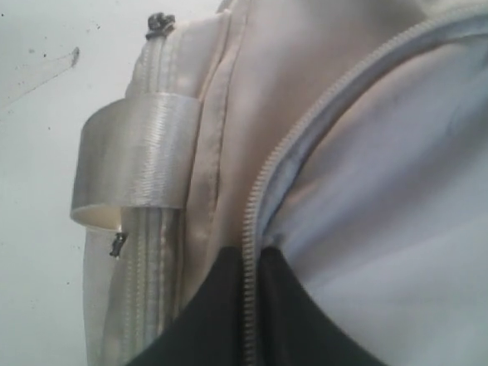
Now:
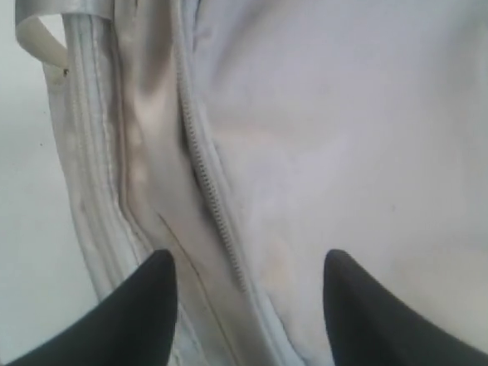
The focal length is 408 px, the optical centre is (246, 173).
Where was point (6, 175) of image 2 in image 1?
[33, 308]
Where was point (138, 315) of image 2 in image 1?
on the gripper
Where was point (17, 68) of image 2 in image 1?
[69, 195]
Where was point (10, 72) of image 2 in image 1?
[61, 199]
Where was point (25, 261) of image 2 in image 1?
out of view
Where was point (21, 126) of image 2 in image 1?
[60, 256]
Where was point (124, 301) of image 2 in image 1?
on the gripper
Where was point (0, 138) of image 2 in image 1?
[36, 266]
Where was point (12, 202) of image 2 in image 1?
[32, 340]
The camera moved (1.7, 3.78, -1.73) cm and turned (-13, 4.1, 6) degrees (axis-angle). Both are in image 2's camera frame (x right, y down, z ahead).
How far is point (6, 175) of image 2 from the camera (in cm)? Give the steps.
In image 1: (33, 308)
Lens distortion: small
With the camera's turn undone = (33, 308) rotated by (13, -4.1, -6) degrees = (18, 237)
Shift in y = 237 − 175 = 62 px
Pixels from centre = 237 − 173 = 64 px
Depth = (focal length × move down − pixels from centre × move ahead) / shift = (408 × 3.78 − 64 × (-1.73)) / 62 = (1542.24 − (-110.72)) / 62 = 1652.96 / 62 = 26.7 cm
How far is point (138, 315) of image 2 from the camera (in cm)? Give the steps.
In image 1: it moves with the camera, so can't triangulate
Depth by eye ≈ 8.5 cm
